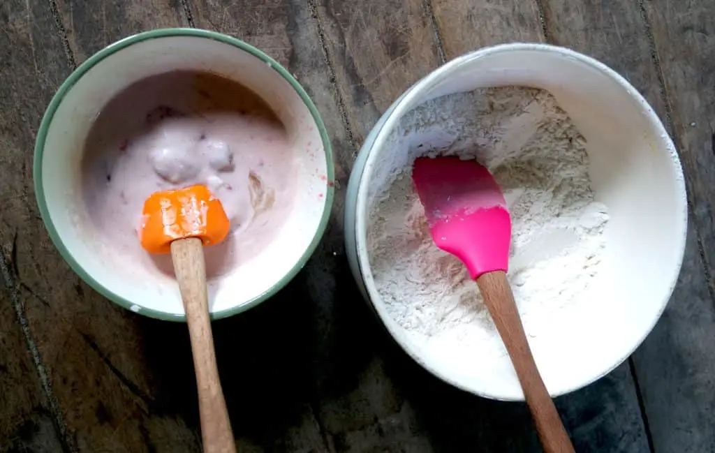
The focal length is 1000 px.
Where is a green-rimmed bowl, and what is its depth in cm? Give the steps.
Position in the image: (77, 129)
Edges: (38, 138), (332, 202)
Span in the image = sqrt((332 - 38)**2 + (202 - 138)**2) = 301 px
Real span ~ 17.2 cm
Depth = focal length * real span / span in the image = 1000 * 17.2 / 301 = 57.1 cm
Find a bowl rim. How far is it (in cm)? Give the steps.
Position in the image: (403, 111)
Edges: (357, 257), (672, 142)
Span in the image = sqrt((672 - 357)**2 + (257 - 142)**2) = 335 px
Real span ~ 18.6 cm
Depth = focal length * real span / span in the image = 1000 * 18.6 / 335 = 55.5 cm
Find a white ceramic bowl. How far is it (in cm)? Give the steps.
Position in the image: (616, 183)
Edges: (531, 47), (585, 384)
Span in the image = sqrt((585 - 531)**2 + (384 - 47)**2) = 341 px
Real span ~ 20.2 cm
Depth = focal length * real span / span in the image = 1000 * 20.2 / 341 = 59.2 cm
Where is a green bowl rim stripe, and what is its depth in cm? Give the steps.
Position in the image: (128, 42)
Edges: (40, 122), (328, 212)
Span in the image = sqrt((328 - 40)**2 + (212 - 122)**2) = 302 px
Real span ~ 16.5 cm
Depth = focal length * real span / span in the image = 1000 * 16.5 / 302 = 54.6 cm
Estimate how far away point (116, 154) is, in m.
0.597
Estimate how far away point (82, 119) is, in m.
0.577
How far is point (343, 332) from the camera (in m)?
0.650
